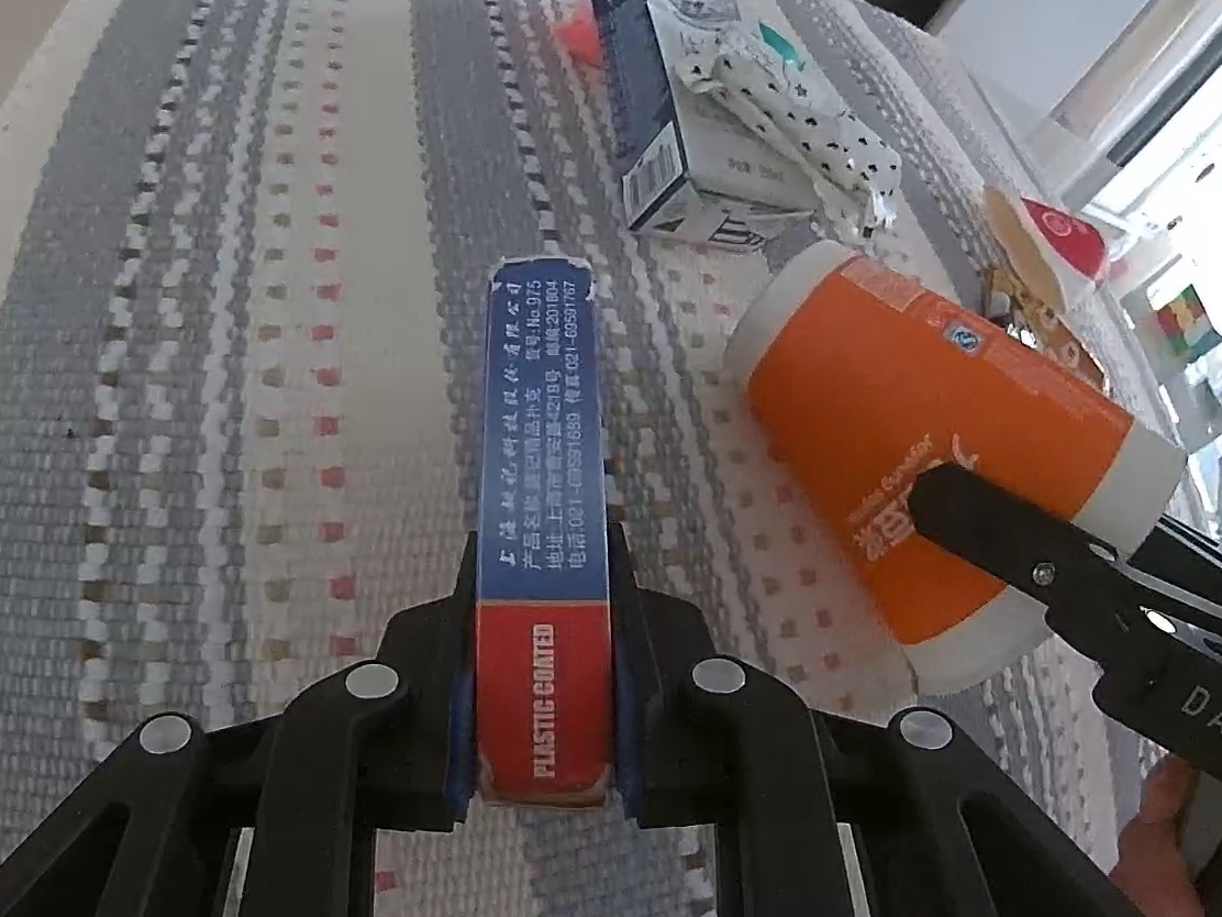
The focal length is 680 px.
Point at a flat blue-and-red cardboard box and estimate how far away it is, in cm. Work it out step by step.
Position in the image: (544, 515)
Opposite edges: (478, 533), (607, 530)
Apparent span = √((607 − 478)² + (533 − 530)²) = 129 px
Physical span ≈ 1.9 cm
Distance = focal length × physical span ÷ apparent span = 680 × 1.9 ÷ 129 = 10.0 cm
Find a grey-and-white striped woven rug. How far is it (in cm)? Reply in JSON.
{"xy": [286, 229], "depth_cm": 16.5}
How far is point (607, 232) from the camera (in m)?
0.205
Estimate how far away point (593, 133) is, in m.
0.230
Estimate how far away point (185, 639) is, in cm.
10.8
